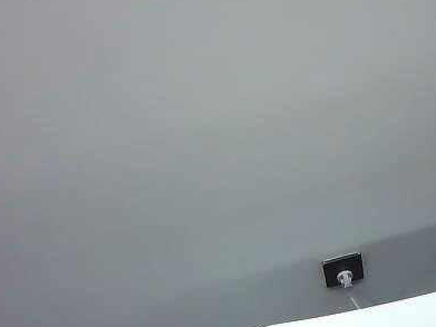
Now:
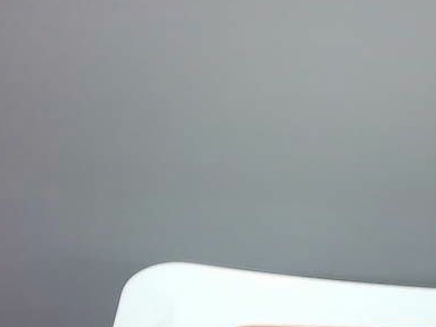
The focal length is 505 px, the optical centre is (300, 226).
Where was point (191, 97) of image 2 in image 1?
[221, 153]
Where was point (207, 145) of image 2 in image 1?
[247, 182]
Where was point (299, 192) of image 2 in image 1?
[336, 189]
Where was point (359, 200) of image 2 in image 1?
[390, 177]
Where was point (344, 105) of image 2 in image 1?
[351, 111]
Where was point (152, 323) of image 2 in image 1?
out of view
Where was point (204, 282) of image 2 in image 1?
out of view
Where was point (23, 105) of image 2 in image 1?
[95, 206]
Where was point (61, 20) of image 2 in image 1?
[99, 136]
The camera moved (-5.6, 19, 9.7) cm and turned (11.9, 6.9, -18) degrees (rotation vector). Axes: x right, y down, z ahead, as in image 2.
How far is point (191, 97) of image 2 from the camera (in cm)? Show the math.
Match in image 1: (221, 153)
Lens distortion: small
With the camera's turn undone = (221, 153) rotated by (-11.9, -6.9, 18) degrees = (170, 226)
Disparity in y = 226 - 97 = 129 px
Pixels from centre = 226 - 226 = 0 px
Depth = (focal length * move down - pixels from centre * move ahead) / disparity = (505 * 19 - 0 * 9.7) / 129 = (9595 - 0) / 129 = 9595 / 129 = 74.4 cm
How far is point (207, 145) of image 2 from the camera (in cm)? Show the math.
Match in image 1: (247, 182)
Lens distortion: small
With the camera's turn undone = (247, 182) rotated by (-11.9, -6.9, 18) degrees = (185, 262)
Disparity in y = 262 - 145 = 117 px
Pixels from centre = 262 - 226 = 36 px
Depth = (focal length * move down - pixels from centre * move ahead) / disparity = (505 * 19 - 36 * 9.7) / 117 = (9595 - 349.2) / 117 = 9245.8 / 117 = 79.0 cm
